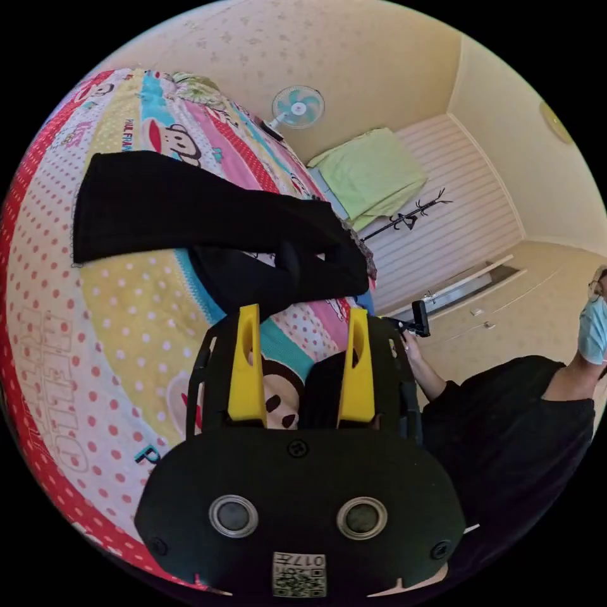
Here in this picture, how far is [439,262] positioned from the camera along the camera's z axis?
6.155 feet

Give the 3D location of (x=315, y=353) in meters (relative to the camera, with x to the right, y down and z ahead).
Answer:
(0.016, 0.072, 0.291)

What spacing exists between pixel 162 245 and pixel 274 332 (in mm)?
178

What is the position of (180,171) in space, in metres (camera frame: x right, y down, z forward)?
(-0.179, -0.197, 0.168)

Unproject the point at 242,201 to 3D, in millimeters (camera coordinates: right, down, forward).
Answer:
(-108, -185, 260)

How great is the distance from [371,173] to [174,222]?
2136 mm

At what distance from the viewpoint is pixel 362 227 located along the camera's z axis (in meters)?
1.923

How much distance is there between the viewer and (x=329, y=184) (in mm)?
1685

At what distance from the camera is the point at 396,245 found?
2004mm

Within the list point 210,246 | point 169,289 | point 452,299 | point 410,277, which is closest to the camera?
point 169,289

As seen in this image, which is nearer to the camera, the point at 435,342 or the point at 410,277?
the point at 435,342

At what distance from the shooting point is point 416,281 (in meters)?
2.080

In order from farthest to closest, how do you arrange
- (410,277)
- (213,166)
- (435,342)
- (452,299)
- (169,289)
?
(410,277) → (452,299) → (435,342) → (213,166) → (169,289)

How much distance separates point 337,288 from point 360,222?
1.826m

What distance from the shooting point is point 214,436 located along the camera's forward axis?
1.84 inches

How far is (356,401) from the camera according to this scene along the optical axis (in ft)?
0.217

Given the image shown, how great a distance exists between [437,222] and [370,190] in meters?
0.947

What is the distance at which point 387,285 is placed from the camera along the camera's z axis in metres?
2.256

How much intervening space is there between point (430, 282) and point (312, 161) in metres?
2.100

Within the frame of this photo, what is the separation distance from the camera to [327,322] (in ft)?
1.216

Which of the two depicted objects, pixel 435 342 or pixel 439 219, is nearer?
pixel 435 342

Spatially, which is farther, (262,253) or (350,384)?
(262,253)

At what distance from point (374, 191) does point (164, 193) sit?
81.21 inches
